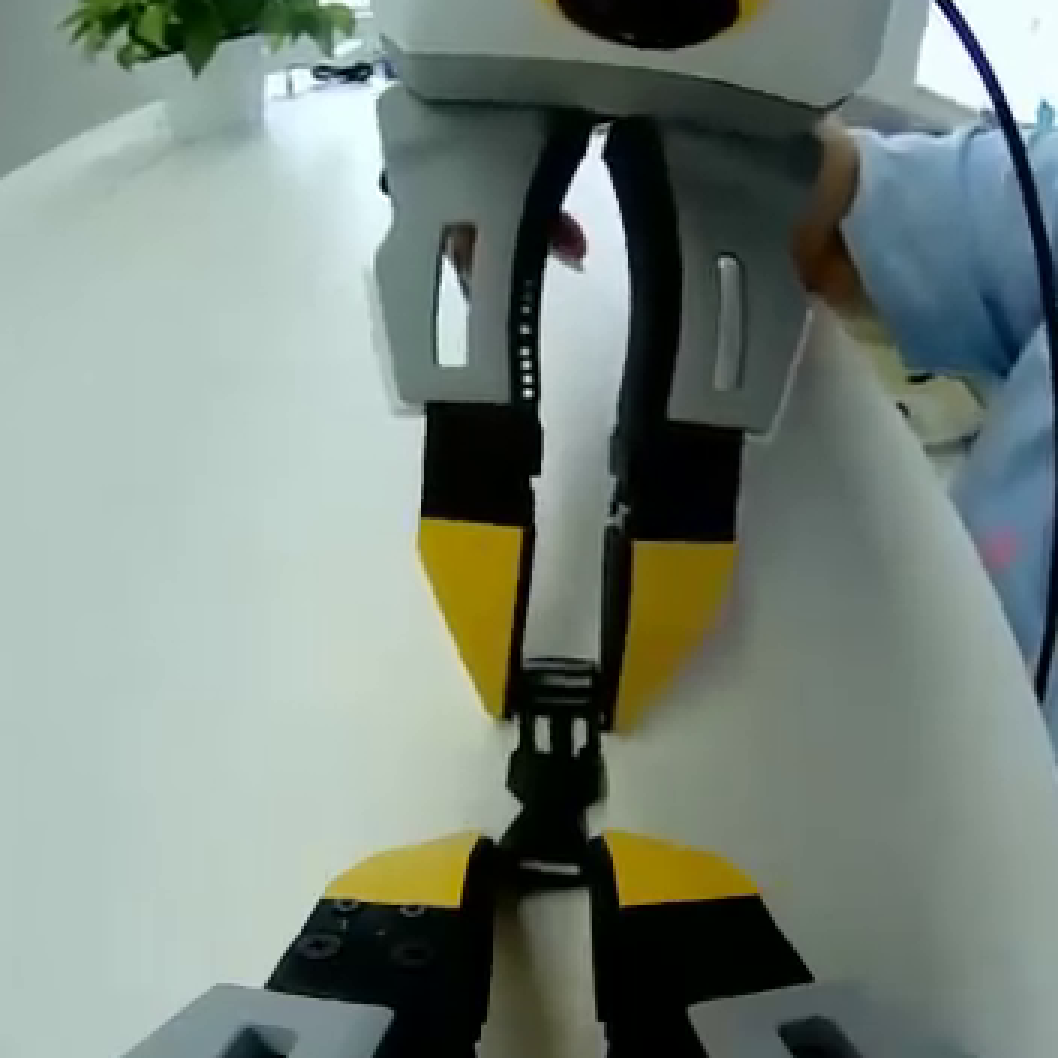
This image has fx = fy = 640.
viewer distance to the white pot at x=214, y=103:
579 millimetres.
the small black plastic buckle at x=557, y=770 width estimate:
21 millimetres.
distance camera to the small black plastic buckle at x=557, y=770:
133 millimetres.
